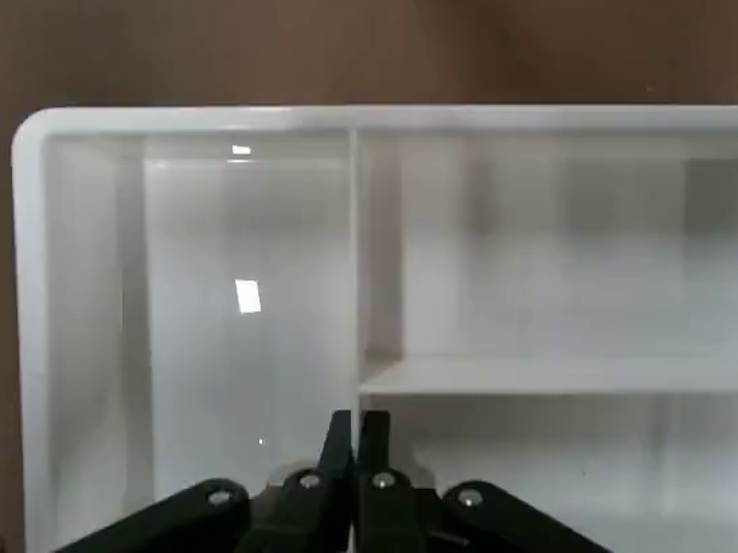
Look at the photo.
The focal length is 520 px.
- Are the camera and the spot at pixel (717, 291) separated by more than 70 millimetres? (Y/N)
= Y
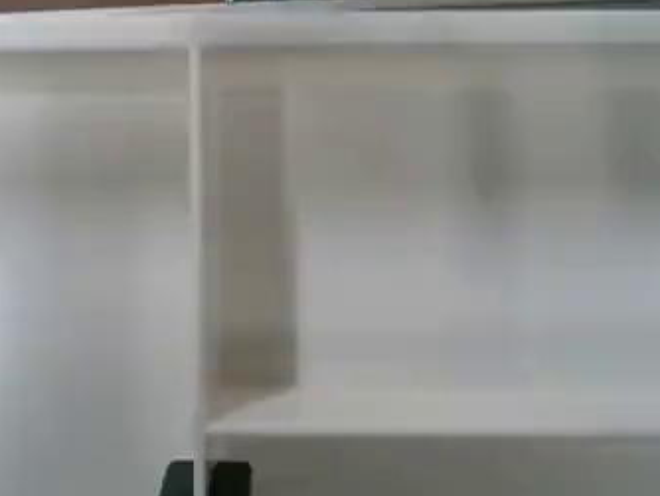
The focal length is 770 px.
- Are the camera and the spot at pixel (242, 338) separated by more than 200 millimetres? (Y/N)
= N
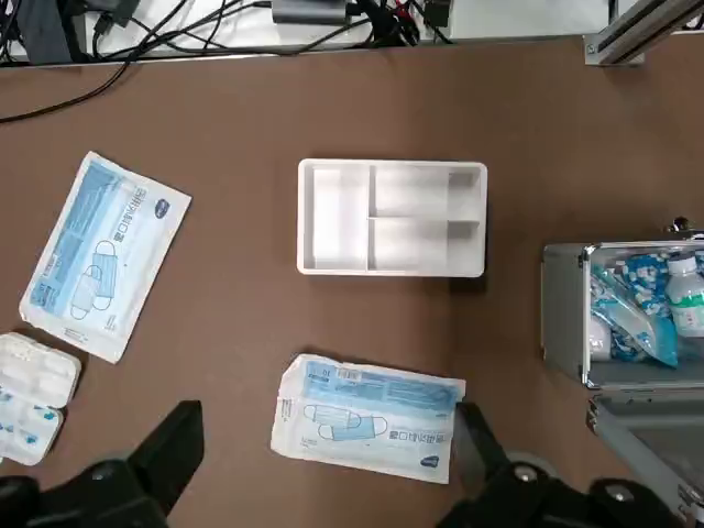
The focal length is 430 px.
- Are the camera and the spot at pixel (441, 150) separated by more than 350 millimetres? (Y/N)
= Y
